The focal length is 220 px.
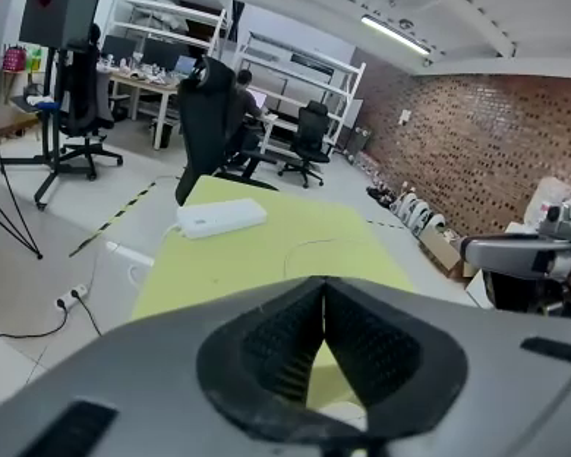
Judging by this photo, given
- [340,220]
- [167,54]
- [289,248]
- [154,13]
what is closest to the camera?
[289,248]

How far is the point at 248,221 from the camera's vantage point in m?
0.570

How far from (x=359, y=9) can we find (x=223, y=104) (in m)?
3.229

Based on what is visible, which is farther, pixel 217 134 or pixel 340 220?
pixel 217 134

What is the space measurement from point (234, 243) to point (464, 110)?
3.479 meters

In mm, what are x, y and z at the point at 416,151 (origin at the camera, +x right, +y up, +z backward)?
(2224, 1235, -3173)

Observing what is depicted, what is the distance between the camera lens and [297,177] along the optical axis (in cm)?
311.4

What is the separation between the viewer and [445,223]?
2.488 meters

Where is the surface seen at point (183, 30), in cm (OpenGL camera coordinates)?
(-243.7, 408.9, -343.9)

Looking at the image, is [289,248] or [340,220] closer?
[289,248]

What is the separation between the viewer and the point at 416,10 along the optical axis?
1652 mm

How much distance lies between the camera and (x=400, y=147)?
3.614 m

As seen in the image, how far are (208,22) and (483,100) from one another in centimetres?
436.2

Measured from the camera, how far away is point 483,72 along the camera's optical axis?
5.770 feet

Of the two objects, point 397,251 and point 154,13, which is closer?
point 397,251

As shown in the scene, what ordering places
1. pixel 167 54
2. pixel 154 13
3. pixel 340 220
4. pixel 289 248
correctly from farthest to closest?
pixel 154 13
pixel 167 54
pixel 340 220
pixel 289 248

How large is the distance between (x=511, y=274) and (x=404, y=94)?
16.184 feet

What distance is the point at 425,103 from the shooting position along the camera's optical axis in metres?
2.973

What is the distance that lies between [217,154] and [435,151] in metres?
3.155

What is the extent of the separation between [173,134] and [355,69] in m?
2.995

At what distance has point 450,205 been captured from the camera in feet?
8.023

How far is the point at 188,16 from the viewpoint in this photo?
2469mm

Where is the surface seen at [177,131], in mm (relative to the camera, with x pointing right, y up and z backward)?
(-1734, 1434, -3124)
